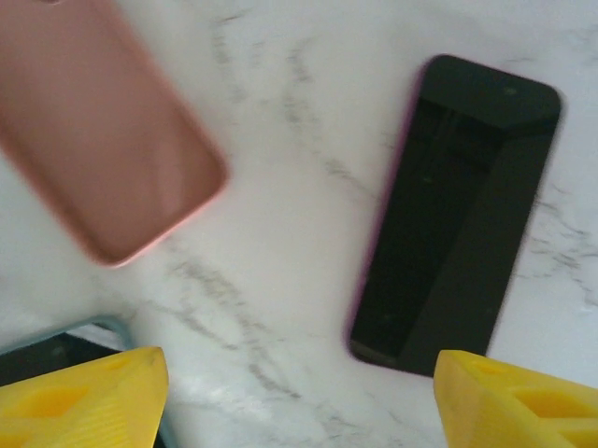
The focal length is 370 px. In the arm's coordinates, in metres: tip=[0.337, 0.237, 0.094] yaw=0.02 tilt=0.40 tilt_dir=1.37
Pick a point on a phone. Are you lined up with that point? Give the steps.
Phone: at (482, 128)
Going straight down, the gripper lands at: (286, 295)
Gap right in the image ≈ 0.090 m
Gap up in the image ≈ 0.078 m
Image right, in the arm's axes = (cos(yaw), sin(yaw)) = (cos(0.02), sin(0.02)) = (1.000, 0.020)
Image up, in the arm's axes = (-sin(yaw), cos(yaw)) = (-0.020, 1.000)
Move = gap right × image right + gap up × image up = 0.090 × (1.000, 0.020) + 0.078 × (-0.020, 1.000) = (0.088, 0.080) m
New position = tip + move = (0.337, 0.237) + (0.088, 0.080) = (0.425, 0.317) m
Distance to move = √(0.088² + 0.080²) = 0.119 m
Lined up (within 0.02 m)? 0.119 ≥ 0.02, so no
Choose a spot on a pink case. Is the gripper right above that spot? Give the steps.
Pink case: at (96, 131)
Going straight down, the gripper lands at: (286, 295)
Gap right in the image ≈ -0.084 m
Gap up in the image ≈ 0.076 m
Image right, in the arm's axes = (cos(yaw), sin(yaw)) = (cos(0.02), sin(0.02)) = (1.000, 0.020)
Image up, in the arm's axes = (-sin(yaw), cos(yaw)) = (-0.020, 1.000)
Move = gap right × image right + gap up × image up = -0.084 × (1.000, 0.020) + 0.076 × (-0.020, 1.000) = (-0.086, 0.074) m
New position = tip + move = (0.337, 0.237) + (-0.086, 0.074) = (0.251, 0.311) m
Distance to move = √((-0.086)² + 0.074²) = 0.113 m
Lined up (within 0.02 m)? 0.113 ≥ 0.02, so no
